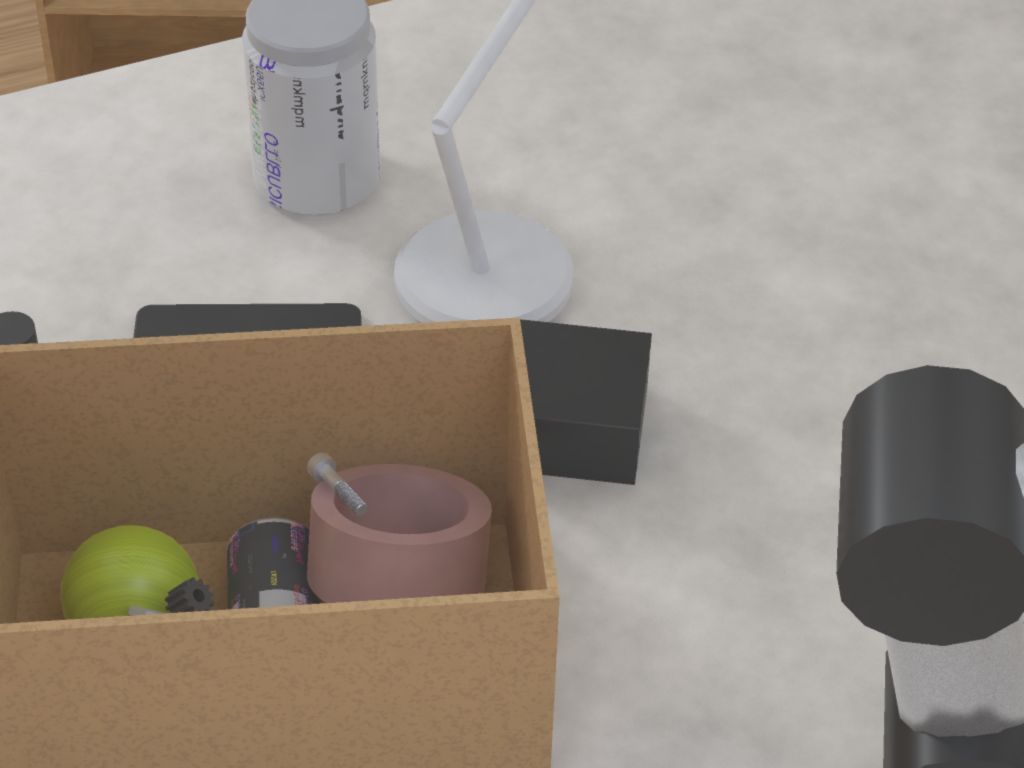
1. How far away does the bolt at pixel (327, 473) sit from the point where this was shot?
Approximately 1.26 metres
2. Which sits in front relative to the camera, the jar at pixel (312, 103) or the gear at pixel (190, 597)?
The gear
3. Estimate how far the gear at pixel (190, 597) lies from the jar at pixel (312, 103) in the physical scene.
Approximately 0.41 metres
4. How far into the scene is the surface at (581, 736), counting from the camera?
Approximately 1.26 metres
